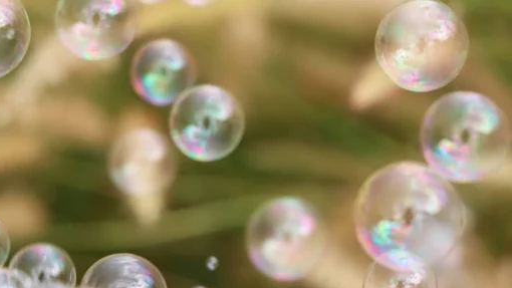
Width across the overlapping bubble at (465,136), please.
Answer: about 30 mm
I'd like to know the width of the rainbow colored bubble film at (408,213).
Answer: about 36 mm
